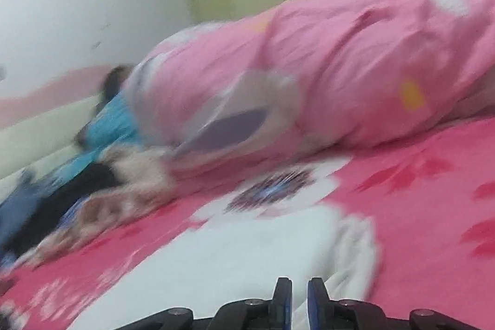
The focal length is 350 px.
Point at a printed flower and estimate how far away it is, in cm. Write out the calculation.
Position in the image: (296, 187)
Opposite edges: (191, 217), (333, 177)
Apparent span = √((333 − 191)² + (217 − 177)²) = 148 px
Physical span ≈ 23.8 cm
Distance = focal length × physical span / apparent span = 350 × 23.8 / 148 = 56.3 cm
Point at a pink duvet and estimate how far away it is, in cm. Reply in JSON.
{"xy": [363, 63], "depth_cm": 49.8}
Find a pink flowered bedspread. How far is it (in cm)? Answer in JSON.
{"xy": [490, 233], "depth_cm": 27.5}
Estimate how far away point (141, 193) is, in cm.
64.5
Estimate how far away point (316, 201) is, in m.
0.457
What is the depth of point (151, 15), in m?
1.933
